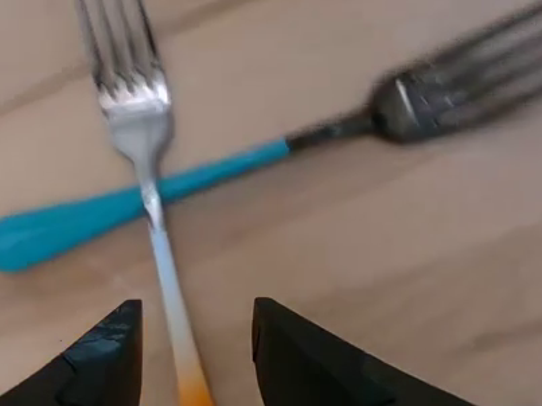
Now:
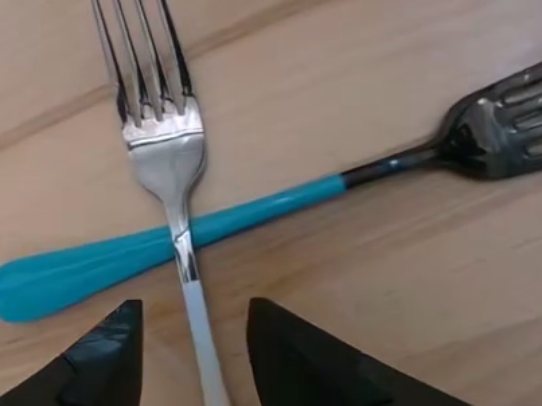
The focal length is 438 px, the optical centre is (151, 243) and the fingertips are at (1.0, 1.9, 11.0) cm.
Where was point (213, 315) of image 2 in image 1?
[178, 263]
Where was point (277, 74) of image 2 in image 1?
[232, 56]
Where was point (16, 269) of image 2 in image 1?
[7, 225]
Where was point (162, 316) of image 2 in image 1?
[131, 264]
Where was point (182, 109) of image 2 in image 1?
[151, 82]
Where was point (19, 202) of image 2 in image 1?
[8, 166]
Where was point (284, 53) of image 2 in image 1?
[237, 38]
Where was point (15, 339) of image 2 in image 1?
[5, 287]
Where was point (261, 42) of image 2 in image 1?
[217, 28]
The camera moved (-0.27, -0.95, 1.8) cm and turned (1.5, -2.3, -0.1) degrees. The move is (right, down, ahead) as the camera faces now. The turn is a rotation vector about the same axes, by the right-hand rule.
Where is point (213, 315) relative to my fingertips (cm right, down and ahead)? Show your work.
Same point in image 1: (178, 263)
Lens distortion: small
Corrected for the turn = (178, 263) rotated by (-1.5, 2.3, 0.1) degrees = (196, 275)
Shift in y = 275 - 315 = -40 px
Pixels from centre = 275 - 243 = 32 px
Depth = (focal length × move down - pixels from centre × move ahead) / shift = (438 × (-0.95) - 32 × 1.8) / (-40) = (-416.1 - 57.6) / (-40) = -473.7 / (-40) = 11.8 cm
Right of the camera = (x - centre x) × depth / focal length = (213 - 151) × 11.8 / 438 = 1.7 cm
Down from the camera = (y - centre y) × depth / focal length = (315 - 243) × 11.8 / 438 = 1.9 cm
Offset = (right, down, depth) - fingertips = (1.7, 1.9, 11.8) - (1.0, 1.9, 11.0) = (0.7, 0.0, 0.8) cm
Would closing now pinch that exact spot? maybe
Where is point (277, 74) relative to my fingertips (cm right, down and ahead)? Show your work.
Same point in image 1: (232, 56)
Lens distortion: small
Corrected for the turn = (232, 56) rotated by (-1.5, 2.3, 0.1) degrees = (250, 68)
Shift in x = 250 - 277 = -27 px
Pixels from centre = 250 - 151 = 99 px
Depth = (focal length × move right - pixels from centre × move ahead) / shift = (438 × (-0.27) - 99 × 1.8) / (-27) = (-118.26 - 178.2) / (-27) = -296.46 / (-27) = 11.0 cm
Right of the camera = (x - centre x) × depth / focal length = (277 - 151) × 11.0 / 438 = 3.2 cm
Down from the camera = (y - centre y) × depth / focal length = (74 - 243) × 11.0 / 438 = -4.2 cm
Offset = (right, down, depth) - fingertips = (3.2, -4.2, 11.0) - (1.0, 1.9, 11.0) = (2.2, -6.1, 0.0) cm
Would closing now pinch that exact spot? no
